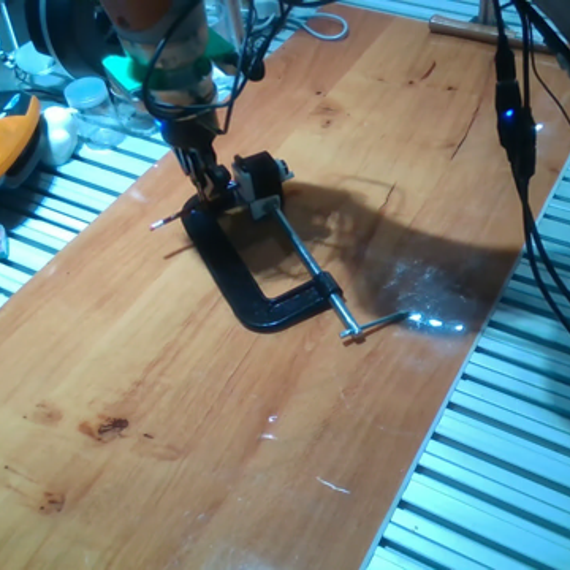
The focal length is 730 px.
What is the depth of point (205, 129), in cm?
90.8
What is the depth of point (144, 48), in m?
0.80
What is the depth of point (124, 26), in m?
0.78
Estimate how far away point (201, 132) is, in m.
0.91
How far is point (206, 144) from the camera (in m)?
0.92
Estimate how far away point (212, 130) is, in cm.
92.1
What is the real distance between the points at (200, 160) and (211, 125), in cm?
4.9
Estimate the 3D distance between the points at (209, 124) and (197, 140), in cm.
2.5
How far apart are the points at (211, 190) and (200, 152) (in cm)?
5.5
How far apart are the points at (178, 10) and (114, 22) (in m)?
0.07
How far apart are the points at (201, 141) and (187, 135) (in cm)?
2.1
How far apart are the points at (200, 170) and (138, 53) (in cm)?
18.7
